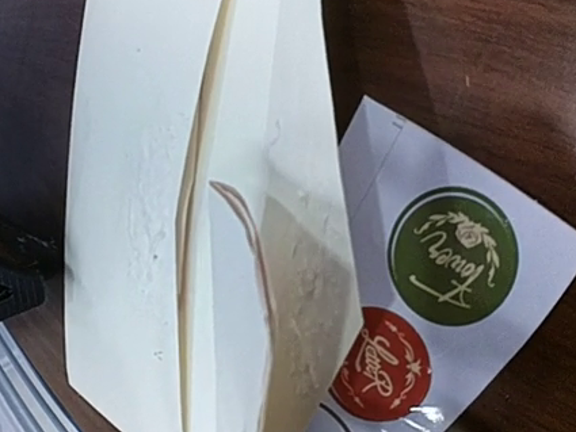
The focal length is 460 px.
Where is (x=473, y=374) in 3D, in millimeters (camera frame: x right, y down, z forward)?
(46, 38, 102)

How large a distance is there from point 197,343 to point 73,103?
0.127 meters

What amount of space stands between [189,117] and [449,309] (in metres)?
0.100

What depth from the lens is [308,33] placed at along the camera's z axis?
0.119 m

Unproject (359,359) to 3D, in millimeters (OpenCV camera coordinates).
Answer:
(20, 39, 120)

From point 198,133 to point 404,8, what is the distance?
7.5 cm

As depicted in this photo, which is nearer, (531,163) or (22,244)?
(531,163)

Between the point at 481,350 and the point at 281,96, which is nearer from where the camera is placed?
the point at 481,350

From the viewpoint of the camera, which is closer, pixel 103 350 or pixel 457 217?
pixel 457 217

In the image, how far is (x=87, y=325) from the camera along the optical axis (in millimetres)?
194

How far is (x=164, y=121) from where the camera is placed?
0.508 ft

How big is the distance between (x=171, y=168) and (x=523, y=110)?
112mm

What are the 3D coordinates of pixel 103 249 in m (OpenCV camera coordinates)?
(-0.077, 0.014, 0.181)

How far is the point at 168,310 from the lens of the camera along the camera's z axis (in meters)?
0.158

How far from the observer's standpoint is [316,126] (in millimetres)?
118

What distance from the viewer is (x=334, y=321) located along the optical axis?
0.394 feet

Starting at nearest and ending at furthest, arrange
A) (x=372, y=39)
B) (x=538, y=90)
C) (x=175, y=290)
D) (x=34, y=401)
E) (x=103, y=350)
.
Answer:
(x=538, y=90) → (x=372, y=39) → (x=175, y=290) → (x=103, y=350) → (x=34, y=401)

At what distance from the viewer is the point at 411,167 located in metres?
0.109

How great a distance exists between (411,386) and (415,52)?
0.084 m

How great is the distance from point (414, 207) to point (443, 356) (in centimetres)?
3.7

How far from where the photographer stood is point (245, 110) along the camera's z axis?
0.438 feet

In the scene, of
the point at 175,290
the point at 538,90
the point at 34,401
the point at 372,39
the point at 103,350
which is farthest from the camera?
the point at 34,401

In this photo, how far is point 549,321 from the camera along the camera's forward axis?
0.092 meters
